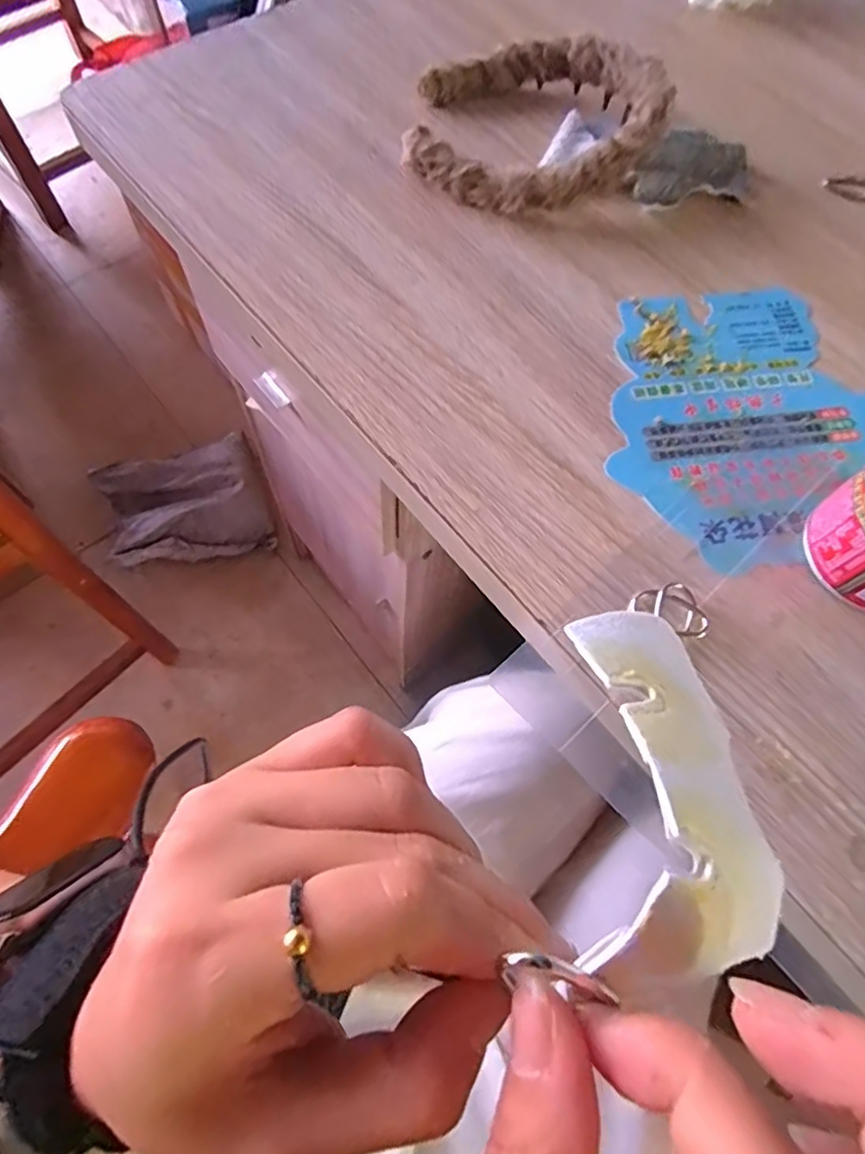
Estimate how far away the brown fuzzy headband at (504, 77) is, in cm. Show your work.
Edge pixels: (402, 142), (671, 110)
True size: about 16.9 cm
Apparent size = sqrt((671 - 402)^2 + (142 - 110)^2) = 271 px
Focal length: about 620 px
Depth = focal length * true size / apparent size = 620 * 16.9 / 271 = 38.7 cm
